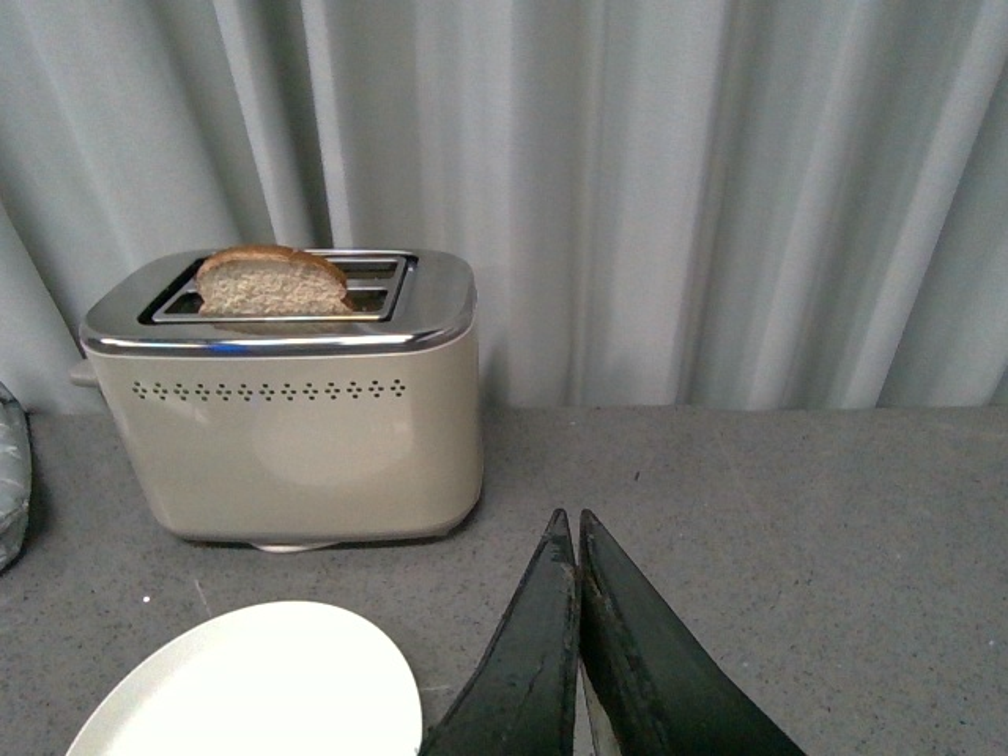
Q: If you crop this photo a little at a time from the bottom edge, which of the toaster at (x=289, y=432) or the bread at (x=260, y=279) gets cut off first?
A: the toaster
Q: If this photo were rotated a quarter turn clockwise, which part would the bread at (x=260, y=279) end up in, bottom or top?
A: top
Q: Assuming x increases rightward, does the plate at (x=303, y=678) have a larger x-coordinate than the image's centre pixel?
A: no
